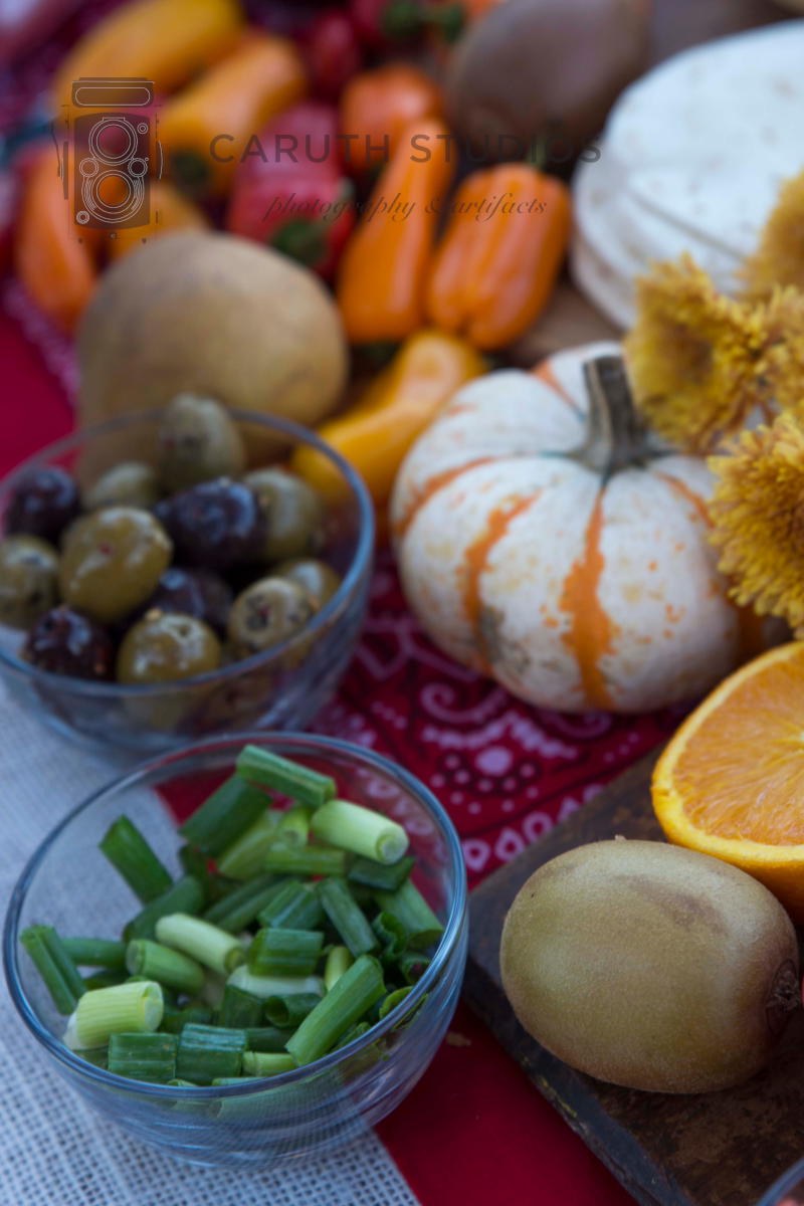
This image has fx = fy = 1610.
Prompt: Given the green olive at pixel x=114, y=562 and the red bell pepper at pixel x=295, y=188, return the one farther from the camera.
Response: The red bell pepper

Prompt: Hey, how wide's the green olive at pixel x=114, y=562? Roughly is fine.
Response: 1 in

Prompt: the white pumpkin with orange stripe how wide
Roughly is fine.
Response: 4 in

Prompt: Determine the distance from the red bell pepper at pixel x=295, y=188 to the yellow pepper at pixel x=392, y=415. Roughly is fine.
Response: 4 in

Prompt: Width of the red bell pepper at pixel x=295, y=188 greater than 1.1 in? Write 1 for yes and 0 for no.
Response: 1

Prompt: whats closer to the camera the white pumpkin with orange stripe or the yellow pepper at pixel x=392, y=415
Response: The white pumpkin with orange stripe

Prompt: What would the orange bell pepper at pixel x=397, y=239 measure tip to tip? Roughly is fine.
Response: 3 in

